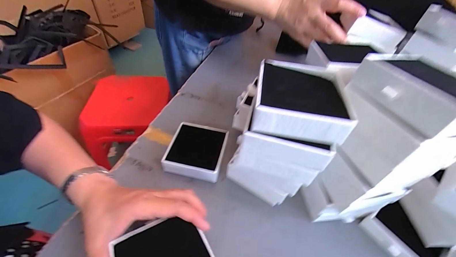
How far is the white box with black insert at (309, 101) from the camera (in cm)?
21.9
